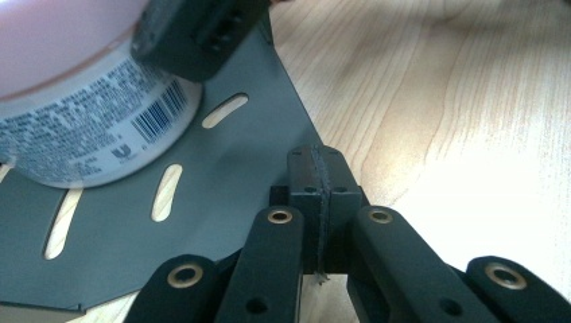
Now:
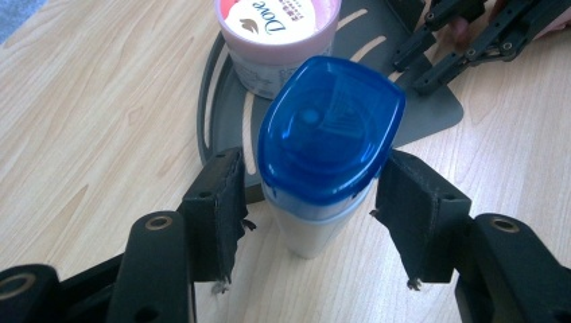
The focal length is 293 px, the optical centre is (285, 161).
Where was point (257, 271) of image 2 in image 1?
out of view
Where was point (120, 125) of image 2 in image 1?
out of view
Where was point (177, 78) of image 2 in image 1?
out of view
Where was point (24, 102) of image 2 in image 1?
out of view
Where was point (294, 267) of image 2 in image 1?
out of view
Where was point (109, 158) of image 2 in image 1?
out of view
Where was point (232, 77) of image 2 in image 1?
out of view
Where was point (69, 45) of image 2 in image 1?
out of view
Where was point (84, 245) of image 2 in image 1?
out of view
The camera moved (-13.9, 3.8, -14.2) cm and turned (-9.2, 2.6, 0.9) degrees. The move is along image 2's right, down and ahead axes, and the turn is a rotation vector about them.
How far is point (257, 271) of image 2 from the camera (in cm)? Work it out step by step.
In image 1: out of view, so can't triangulate
Depth by eye ≈ 21.6 cm
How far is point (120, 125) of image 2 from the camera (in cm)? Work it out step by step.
In image 1: out of view, so can't triangulate
Depth by eye ≈ 26.9 cm
